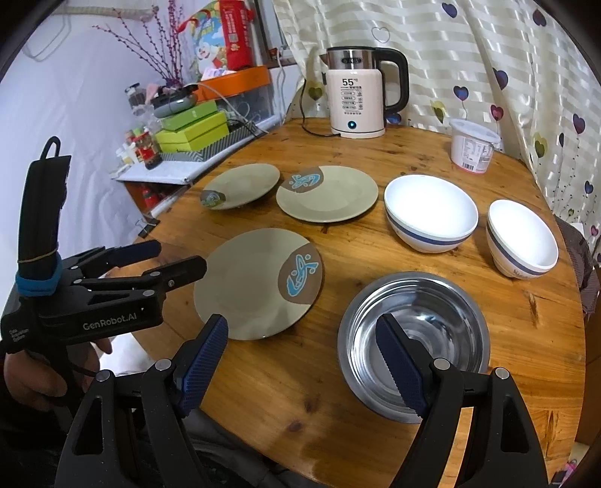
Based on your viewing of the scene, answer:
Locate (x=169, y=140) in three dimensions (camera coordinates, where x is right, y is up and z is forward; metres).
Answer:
(-0.417, 0.365, 0.589)

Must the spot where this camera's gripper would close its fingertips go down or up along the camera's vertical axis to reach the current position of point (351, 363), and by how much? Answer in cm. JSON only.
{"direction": "down", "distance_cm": 4.2}

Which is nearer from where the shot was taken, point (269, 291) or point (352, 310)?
point (352, 310)

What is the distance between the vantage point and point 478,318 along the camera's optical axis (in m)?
0.147

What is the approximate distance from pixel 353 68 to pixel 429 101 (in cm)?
26.7

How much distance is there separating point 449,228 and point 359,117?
1.229 ft

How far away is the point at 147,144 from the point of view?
0.603m

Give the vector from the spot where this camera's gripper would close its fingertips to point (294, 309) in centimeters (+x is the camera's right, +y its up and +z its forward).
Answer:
(-0.7, -1.6, 9.1)

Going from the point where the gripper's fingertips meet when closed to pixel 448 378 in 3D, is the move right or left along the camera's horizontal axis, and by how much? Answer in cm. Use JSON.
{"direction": "right", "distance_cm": 5.1}

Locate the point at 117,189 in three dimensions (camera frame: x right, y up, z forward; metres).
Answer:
(-0.917, 0.331, 0.862)

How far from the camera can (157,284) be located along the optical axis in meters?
0.123

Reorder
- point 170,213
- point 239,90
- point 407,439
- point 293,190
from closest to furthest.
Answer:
point 407,439, point 293,190, point 170,213, point 239,90

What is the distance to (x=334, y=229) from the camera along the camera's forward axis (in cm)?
29.9

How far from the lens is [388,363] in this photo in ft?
0.302

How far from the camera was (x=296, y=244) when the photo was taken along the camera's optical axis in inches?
10.90

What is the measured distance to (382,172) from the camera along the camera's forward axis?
0.381m

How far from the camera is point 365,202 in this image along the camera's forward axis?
0.302m

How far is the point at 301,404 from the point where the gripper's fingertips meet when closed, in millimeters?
98

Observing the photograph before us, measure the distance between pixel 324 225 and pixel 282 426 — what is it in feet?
0.803

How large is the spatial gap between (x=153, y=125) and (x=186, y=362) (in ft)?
3.252

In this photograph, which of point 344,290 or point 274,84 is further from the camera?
point 274,84

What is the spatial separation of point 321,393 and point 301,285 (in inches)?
4.36

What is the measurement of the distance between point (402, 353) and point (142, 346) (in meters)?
0.286

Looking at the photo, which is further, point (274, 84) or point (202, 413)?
point (274, 84)

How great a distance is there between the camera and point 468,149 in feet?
1.070

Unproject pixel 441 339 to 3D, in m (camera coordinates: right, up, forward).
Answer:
(0.131, -0.079, 0.175)

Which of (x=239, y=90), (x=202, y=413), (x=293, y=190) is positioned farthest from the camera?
(x=239, y=90)
